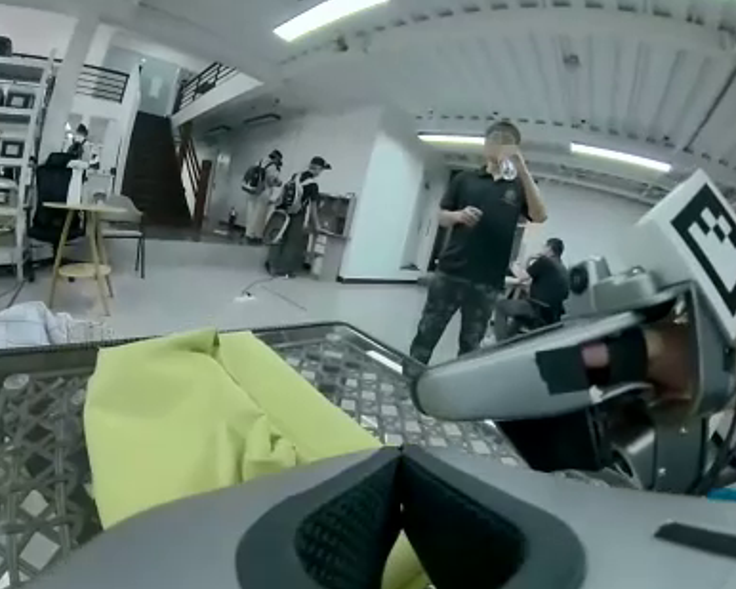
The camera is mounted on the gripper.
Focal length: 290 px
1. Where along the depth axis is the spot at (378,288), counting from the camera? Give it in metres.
4.51 m
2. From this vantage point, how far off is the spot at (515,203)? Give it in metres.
1.22 m
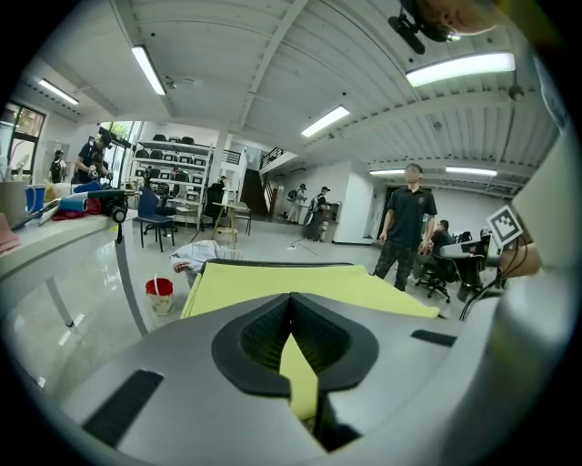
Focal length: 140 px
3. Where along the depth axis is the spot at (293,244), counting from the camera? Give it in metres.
3.21 m
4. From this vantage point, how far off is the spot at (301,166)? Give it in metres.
5.44 m
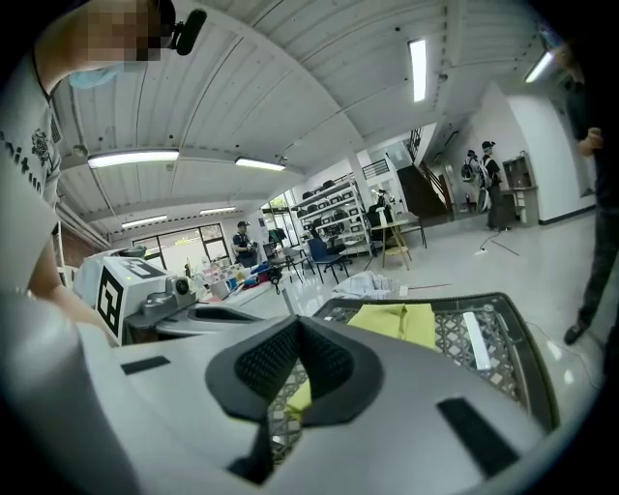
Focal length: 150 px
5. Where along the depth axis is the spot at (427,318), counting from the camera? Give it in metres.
0.27 m
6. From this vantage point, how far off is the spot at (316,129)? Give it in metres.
2.24 m
